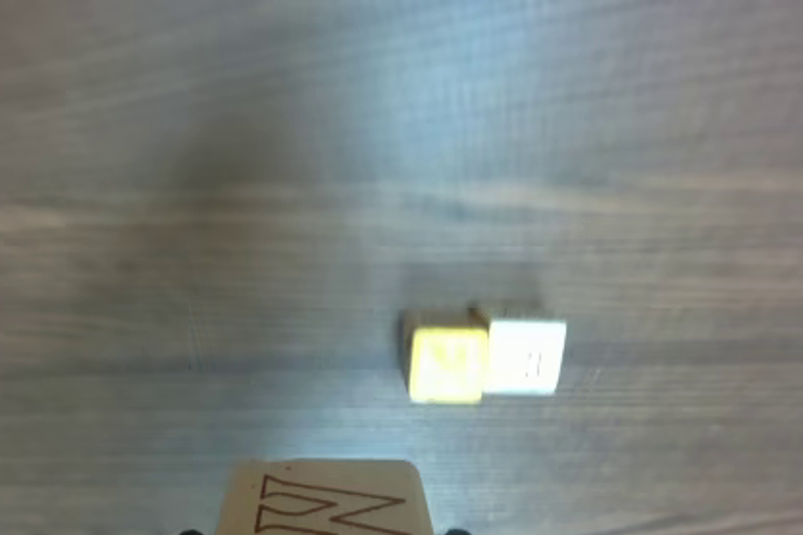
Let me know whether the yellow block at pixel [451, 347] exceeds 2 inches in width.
no

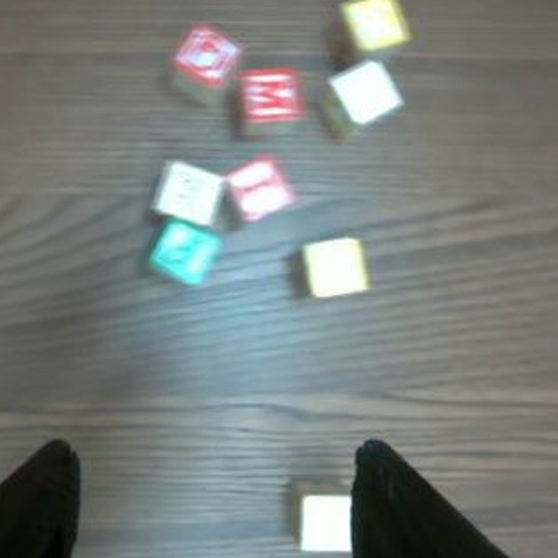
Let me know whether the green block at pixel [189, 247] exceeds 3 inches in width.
no

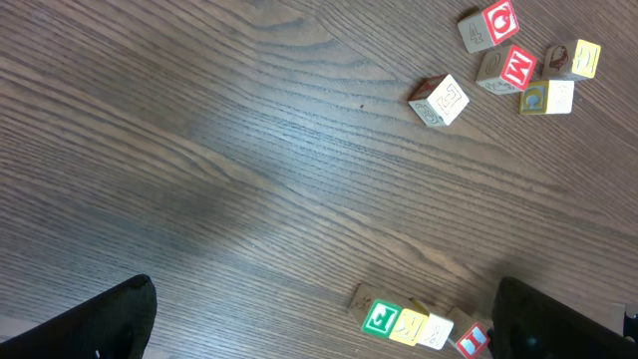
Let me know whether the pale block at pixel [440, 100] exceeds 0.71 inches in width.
yes

